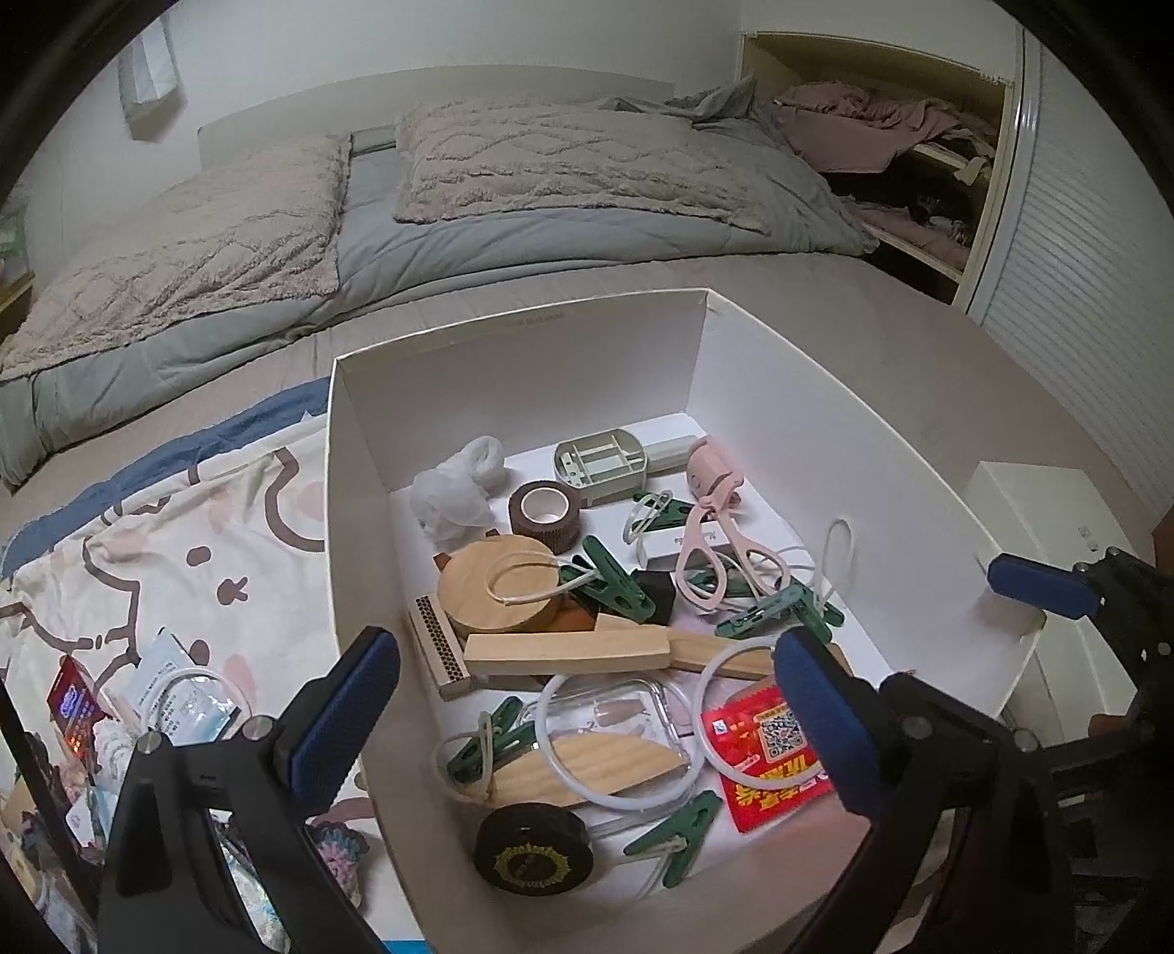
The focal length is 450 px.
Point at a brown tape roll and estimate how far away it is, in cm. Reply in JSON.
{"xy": [544, 508], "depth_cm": 27.4}
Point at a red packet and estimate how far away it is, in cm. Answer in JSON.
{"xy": [756, 733], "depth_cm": 18.1}
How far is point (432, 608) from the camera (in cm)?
22.7
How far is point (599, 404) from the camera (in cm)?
33.0
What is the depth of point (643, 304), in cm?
28.5
